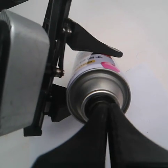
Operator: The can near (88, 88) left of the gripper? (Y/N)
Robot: Y.
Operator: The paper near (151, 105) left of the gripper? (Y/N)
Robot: N.
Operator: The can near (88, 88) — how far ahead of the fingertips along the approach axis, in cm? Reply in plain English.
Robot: 3.1 centimetres ahead.
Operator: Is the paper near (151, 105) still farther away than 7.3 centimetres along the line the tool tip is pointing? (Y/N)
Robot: Y.
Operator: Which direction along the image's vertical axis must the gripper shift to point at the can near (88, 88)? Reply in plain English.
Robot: Camera frame says up.
